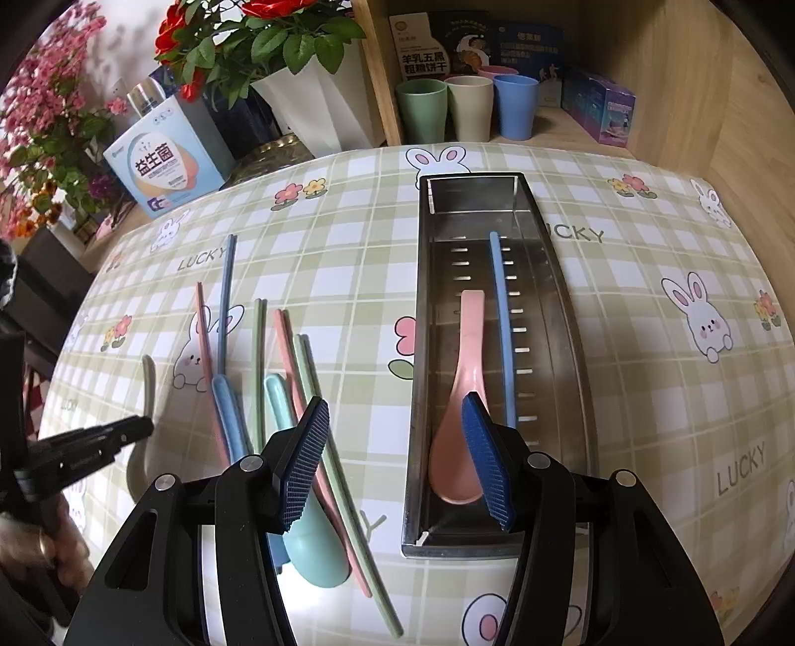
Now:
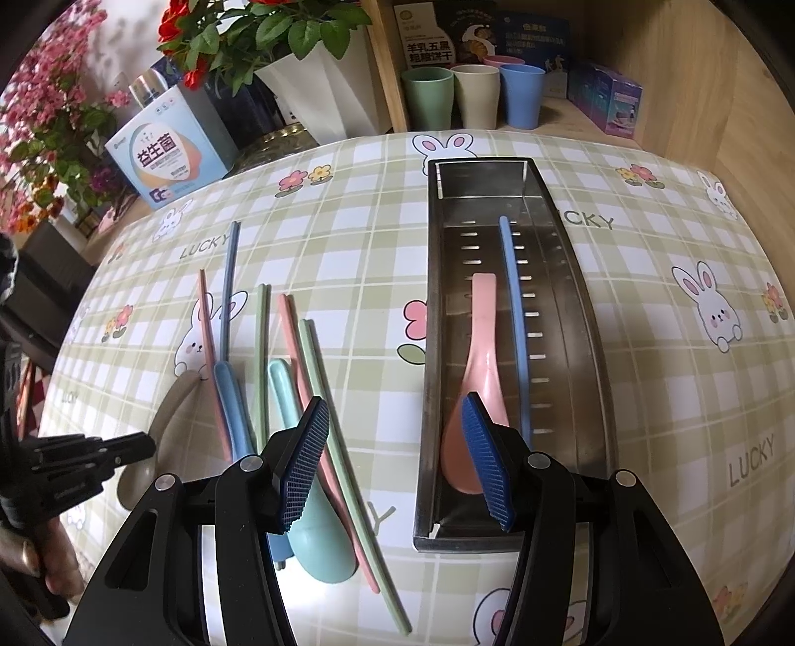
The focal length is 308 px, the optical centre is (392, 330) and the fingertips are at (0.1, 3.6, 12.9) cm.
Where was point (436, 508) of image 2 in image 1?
[425, 516]
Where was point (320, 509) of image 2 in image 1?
[314, 517]
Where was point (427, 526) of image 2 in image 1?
[414, 534]
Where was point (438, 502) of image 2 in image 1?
[427, 510]
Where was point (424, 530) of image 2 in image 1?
[411, 538]
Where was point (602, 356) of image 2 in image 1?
[585, 370]
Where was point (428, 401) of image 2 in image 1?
[415, 417]
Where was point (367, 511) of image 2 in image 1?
[360, 519]
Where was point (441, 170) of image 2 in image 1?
[432, 186]
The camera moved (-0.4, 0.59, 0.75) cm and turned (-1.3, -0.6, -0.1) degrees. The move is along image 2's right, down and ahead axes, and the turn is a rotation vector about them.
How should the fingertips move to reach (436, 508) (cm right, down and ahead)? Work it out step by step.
Match in image 1: (425, 516)
Lens distortion: too large to triangulate
Depth by eye ≈ 12.7 cm
Right of the camera ≈ 2.1 cm
Down from the camera ≈ 8.4 cm
From the fingertips = (right, down, depth) − fingertips = (2.1, 8.4, 12.7) − (0.1, 3.6, 12.9) = (2.0, 4.8, -0.2) cm
Is that point where the fingertips would close? no
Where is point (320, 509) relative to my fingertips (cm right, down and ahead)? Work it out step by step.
Match in image 1: (314, 517)
Lens distortion: too large to triangulate
Depth by eye ≈ 14.5 cm
Right of the camera ≈ -3.9 cm
Down from the camera ≈ 9.8 cm
From the fingertips = (right, down, depth) − fingertips = (-3.9, 9.8, 14.5) − (0.1, 3.6, 12.9) = (-4.0, 6.2, 1.6) cm
Is that point where the fingertips would close? no
